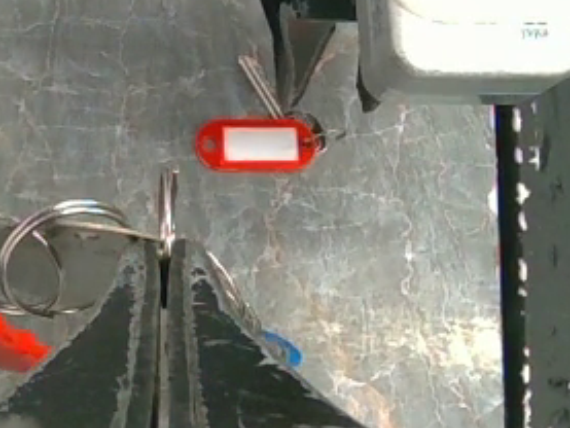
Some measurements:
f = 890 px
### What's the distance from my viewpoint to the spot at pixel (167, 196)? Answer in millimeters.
342 mm.

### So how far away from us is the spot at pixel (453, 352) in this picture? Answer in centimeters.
35.5 cm.

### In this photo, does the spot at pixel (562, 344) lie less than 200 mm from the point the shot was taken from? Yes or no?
No.

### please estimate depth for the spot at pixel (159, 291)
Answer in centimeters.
12.2 cm.

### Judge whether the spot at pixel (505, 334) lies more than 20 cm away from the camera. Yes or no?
Yes.

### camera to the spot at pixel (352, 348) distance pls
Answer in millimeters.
347 mm.

